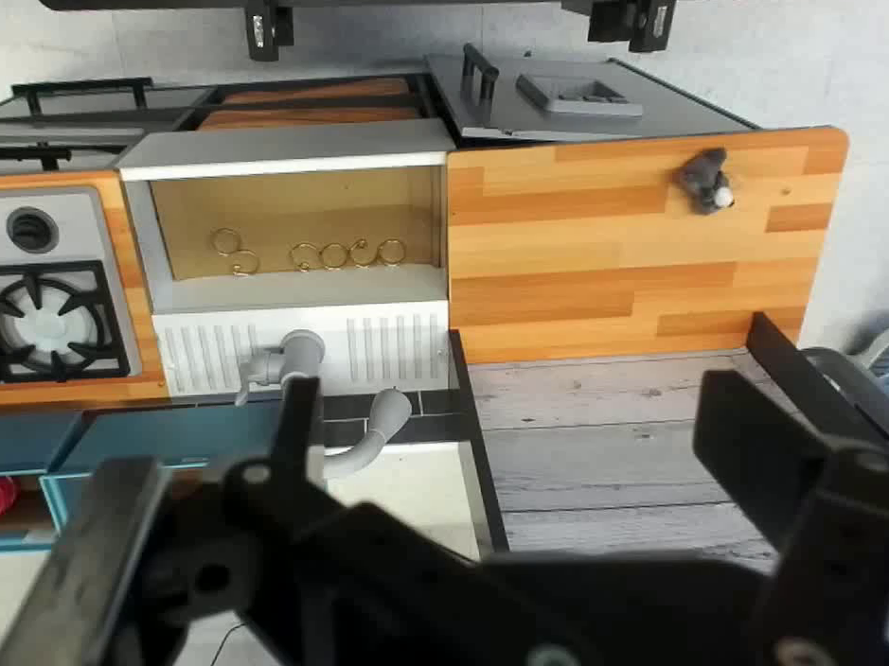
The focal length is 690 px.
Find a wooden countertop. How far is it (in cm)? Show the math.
Position in the image: (550, 230)
Edges: (448, 259), (825, 234)
Size in the image = √((825 − 448)² + (259 − 234)²) = 378 px
Actual size ≈ 42.6 cm
Distance = focal length × actual size / size in the image = 690 × 42.6 / 378 = 77.8 cm
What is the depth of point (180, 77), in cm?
123.1
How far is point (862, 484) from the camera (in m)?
0.11
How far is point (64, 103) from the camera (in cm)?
111.8
